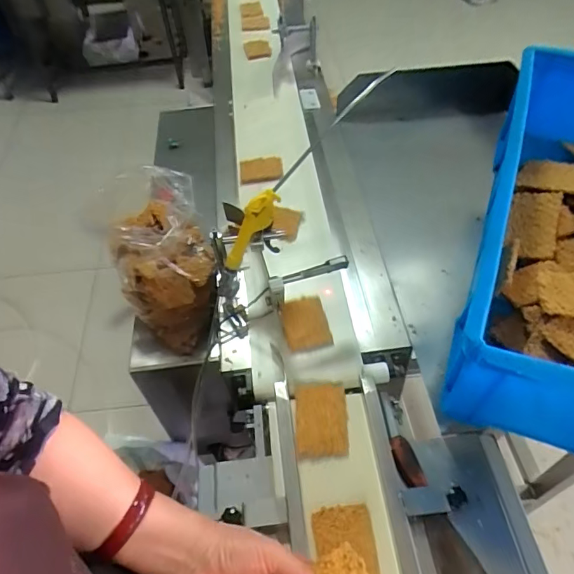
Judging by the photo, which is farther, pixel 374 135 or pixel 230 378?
pixel 374 135

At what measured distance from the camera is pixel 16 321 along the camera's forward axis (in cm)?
166.6

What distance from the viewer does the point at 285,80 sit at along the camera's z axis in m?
1.244

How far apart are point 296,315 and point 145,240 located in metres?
0.261

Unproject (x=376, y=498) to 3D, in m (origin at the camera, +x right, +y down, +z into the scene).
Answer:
(0.107, 0.254, 0.569)

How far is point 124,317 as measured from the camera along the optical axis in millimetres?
1641

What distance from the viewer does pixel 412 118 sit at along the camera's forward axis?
3.876 ft

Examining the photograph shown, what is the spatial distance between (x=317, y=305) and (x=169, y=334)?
0.880ft

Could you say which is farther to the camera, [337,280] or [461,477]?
[337,280]

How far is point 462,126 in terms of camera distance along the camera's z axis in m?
1.221

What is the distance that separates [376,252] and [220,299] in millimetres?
300

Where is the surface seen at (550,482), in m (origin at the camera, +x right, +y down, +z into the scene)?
(0.573, 0.426, 1.031)

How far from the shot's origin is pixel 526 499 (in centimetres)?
106.6

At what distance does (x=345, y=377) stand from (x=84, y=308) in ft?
4.150

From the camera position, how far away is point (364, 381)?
65.9 centimetres

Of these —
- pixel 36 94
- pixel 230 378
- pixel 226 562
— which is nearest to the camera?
pixel 226 562

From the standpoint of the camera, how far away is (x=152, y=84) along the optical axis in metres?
2.004

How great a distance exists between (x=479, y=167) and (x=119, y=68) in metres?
1.400

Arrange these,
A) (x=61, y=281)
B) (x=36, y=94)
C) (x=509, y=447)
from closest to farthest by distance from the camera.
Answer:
(x=509, y=447) → (x=61, y=281) → (x=36, y=94)

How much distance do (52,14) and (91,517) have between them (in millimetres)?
2355

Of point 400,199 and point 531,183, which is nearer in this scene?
point 531,183

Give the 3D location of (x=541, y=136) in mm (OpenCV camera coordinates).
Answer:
(459, -270, 854)

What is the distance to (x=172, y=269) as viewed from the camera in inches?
30.76
